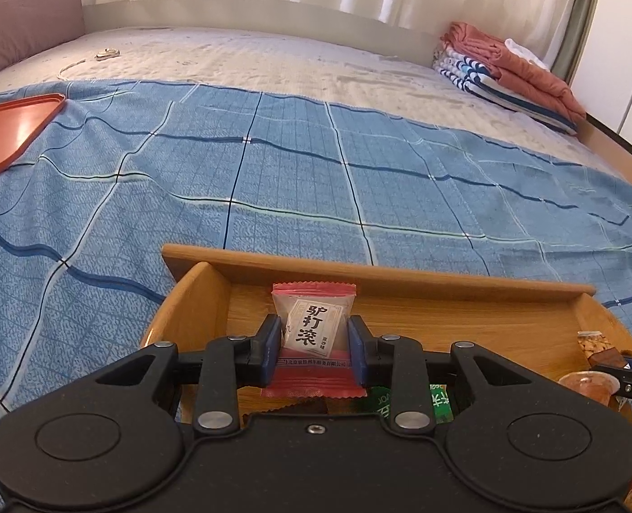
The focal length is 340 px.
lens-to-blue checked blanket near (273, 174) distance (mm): 304
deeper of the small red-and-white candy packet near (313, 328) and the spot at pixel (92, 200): spot at pixel (92, 200)
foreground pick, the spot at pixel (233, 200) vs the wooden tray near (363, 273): wooden tray near (363, 273)
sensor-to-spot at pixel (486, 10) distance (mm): 1022
